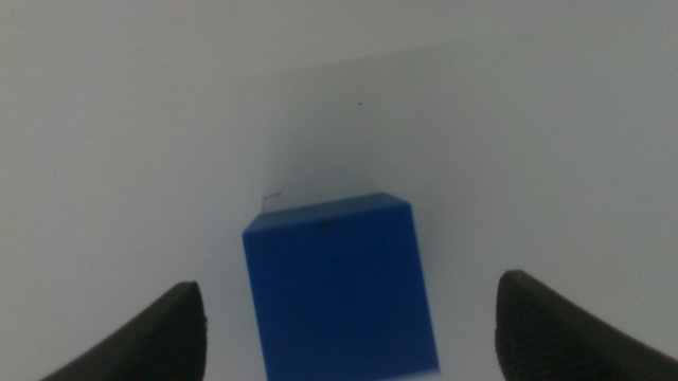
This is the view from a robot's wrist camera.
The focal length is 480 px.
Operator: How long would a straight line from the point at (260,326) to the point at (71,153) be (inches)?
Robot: 4.0 in
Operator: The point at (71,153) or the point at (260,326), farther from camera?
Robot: the point at (71,153)
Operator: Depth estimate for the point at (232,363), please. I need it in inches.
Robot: 7.5 in
